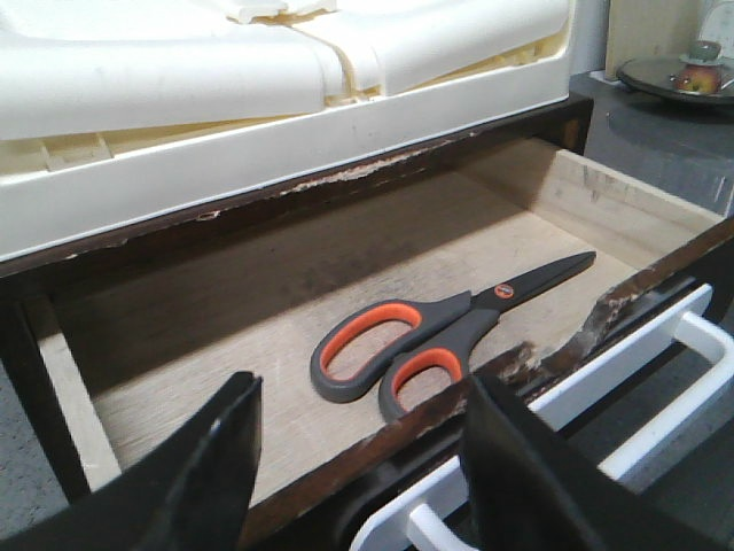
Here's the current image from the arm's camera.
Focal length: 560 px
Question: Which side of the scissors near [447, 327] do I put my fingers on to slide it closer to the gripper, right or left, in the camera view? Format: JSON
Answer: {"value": "right"}

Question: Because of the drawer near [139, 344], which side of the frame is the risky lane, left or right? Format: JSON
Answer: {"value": "left"}

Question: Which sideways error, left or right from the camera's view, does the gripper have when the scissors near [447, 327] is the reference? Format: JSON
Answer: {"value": "left"}

